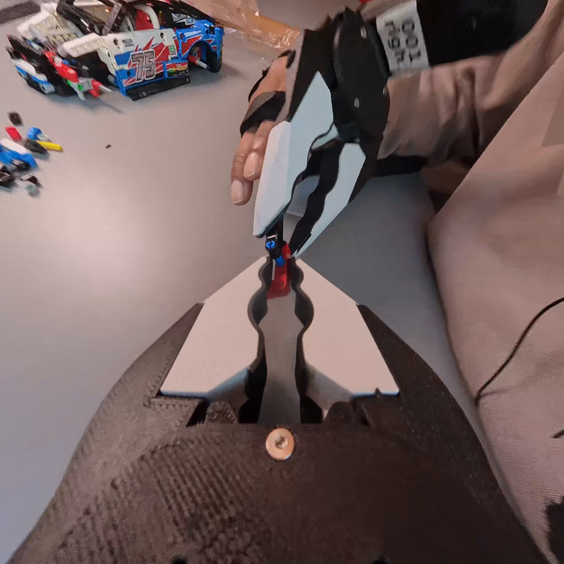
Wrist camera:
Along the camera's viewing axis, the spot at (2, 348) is 133 mm out.
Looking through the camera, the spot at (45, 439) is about 118 mm away.
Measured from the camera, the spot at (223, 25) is 395 mm away.
